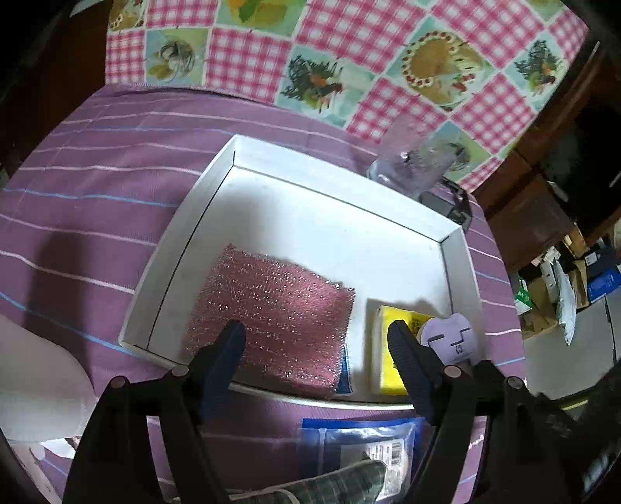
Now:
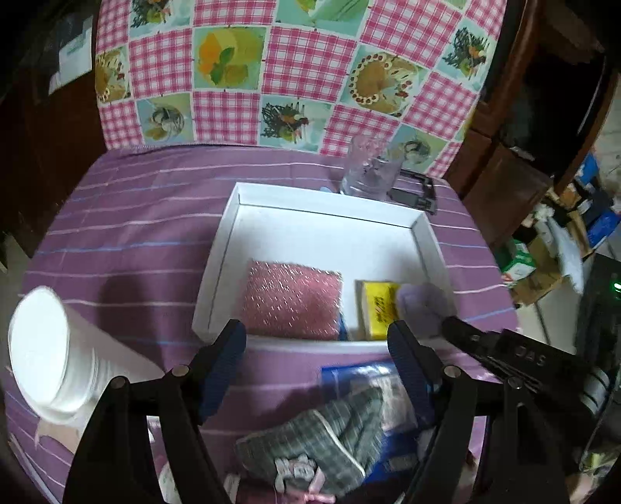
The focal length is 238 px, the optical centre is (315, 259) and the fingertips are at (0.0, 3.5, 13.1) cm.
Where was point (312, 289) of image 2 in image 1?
[311, 306]
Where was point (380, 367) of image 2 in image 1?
[383, 428]
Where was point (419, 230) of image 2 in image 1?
[451, 248]
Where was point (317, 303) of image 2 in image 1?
[314, 329]
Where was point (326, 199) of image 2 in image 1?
[349, 181]
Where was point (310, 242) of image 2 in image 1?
[316, 235]
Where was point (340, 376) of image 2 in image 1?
[329, 437]
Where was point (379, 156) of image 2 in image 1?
[417, 149]
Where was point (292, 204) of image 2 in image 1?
[302, 179]
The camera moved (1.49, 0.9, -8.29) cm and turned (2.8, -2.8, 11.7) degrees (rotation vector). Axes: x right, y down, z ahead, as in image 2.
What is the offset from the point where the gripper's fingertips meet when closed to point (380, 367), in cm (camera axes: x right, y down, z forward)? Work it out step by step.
Same point in image 1: (383, 428)
Lens distortion: too large to triangulate
Estimated depth ≈ 20.8 cm
Right of the camera ≈ 6.2 cm
Down from the camera ≈ 10.4 cm
From the fingertips = (right, down, depth) − fingertips = (6.2, 10.4, 20.8) − (0.0, 3.5, 13.1) = (6.2, 6.9, 7.7) cm
Would closing now pinch that exact spot? no
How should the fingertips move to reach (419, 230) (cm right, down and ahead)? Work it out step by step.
Same point in image 1: (451, 248)
Lens distortion: too large to triangulate
Estimated depth ≈ 32.4 cm
Right of the camera ≈ 15.3 cm
Down from the camera ≈ -4.3 cm
From the fingertips = (right, down, depth) − fingertips = (15.3, -4.3, 32.4) − (0.0, 3.5, 13.1) = (15.3, -7.8, 19.3) cm
Would closing now pinch that exact spot? no
